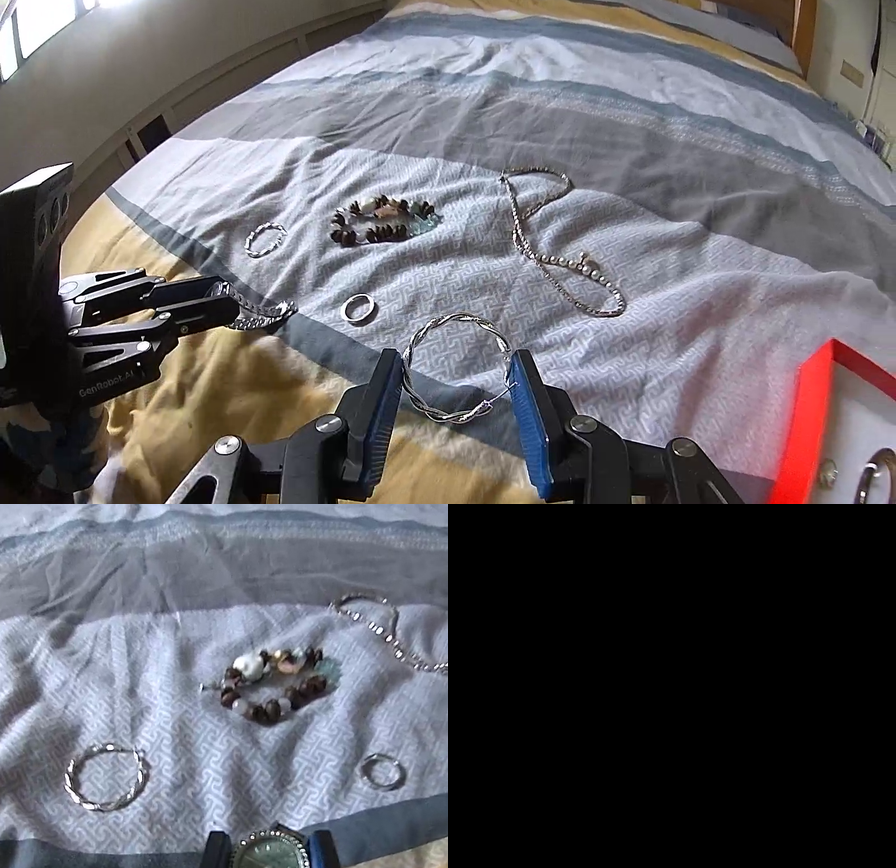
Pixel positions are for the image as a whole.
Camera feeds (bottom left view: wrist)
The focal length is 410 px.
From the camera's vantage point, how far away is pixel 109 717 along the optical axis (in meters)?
0.210

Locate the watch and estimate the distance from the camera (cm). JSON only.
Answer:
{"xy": [270, 867], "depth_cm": 10.5}

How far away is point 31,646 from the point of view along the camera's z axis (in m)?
0.252

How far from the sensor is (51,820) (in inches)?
6.36

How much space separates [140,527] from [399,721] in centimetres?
37.4

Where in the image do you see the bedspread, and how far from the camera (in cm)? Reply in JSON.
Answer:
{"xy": [78, 569], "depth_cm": 35.9}

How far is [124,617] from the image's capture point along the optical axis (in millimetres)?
287

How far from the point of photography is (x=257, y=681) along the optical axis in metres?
0.229

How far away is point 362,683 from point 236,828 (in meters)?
0.120

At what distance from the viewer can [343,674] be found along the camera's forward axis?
238 millimetres

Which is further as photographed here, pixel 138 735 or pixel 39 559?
pixel 39 559

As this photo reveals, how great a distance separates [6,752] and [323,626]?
0.719 ft

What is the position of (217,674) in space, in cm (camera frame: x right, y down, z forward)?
(-0.4, -0.7, 23.6)

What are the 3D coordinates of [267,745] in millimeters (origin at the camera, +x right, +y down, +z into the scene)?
(21, 29, 195)

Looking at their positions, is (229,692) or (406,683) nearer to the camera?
(229,692)

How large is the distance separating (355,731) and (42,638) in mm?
210

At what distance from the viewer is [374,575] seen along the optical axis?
361mm

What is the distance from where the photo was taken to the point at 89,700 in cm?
21.9

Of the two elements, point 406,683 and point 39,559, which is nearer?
point 406,683
